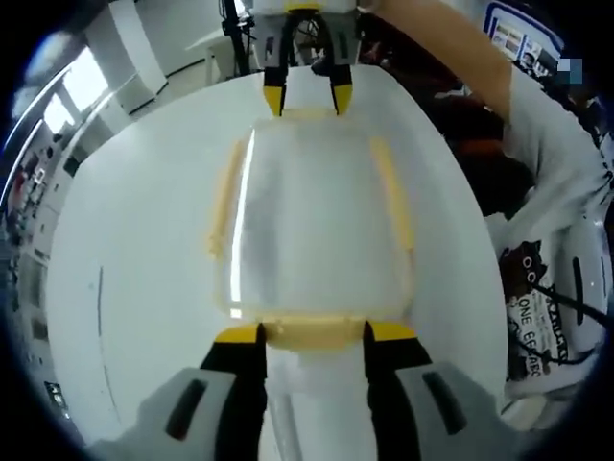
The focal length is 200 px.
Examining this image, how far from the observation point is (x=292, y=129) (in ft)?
0.802

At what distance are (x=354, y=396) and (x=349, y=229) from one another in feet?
0.502

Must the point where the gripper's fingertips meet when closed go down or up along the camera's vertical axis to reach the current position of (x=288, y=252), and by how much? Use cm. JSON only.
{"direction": "up", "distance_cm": 3.1}

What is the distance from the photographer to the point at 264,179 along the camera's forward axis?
0.214 m

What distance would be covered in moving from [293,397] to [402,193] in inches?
8.82

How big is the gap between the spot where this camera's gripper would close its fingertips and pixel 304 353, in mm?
56

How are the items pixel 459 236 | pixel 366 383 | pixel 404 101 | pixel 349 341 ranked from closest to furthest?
pixel 349 341 → pixel 366 383 → pixel 459 236 → pixel 404 101

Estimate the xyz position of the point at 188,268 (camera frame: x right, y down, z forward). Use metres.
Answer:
(-0.129, 0.040, 0.180)

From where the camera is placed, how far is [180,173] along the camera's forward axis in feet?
0.771

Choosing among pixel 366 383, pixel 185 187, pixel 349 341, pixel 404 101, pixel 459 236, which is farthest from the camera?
pixel 404 101

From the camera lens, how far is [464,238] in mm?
172

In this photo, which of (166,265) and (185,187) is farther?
(185,187)

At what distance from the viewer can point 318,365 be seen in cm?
14.0

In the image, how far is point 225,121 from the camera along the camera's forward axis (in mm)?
273

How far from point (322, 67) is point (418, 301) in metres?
0.423

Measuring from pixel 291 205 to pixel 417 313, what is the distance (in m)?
0.157

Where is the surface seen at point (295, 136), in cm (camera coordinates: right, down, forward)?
(-2.2, -11.8, 23.9)

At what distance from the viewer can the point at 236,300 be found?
164 millimetres

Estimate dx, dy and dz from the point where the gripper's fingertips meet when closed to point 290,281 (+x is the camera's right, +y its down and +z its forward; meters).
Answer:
(-0.016, -0.006, 0.044)

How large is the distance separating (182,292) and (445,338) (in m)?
0.260

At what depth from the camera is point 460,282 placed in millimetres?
155

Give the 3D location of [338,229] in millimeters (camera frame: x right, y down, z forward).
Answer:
(24, -1, 185)

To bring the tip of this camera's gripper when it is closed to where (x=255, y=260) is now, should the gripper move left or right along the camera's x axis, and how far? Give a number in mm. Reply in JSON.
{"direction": "left", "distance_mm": 49}

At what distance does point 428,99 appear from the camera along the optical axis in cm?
58.0

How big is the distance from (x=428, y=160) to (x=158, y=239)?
350 mm

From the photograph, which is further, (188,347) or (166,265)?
(166,265)

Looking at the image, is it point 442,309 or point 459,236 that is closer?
point 442,309
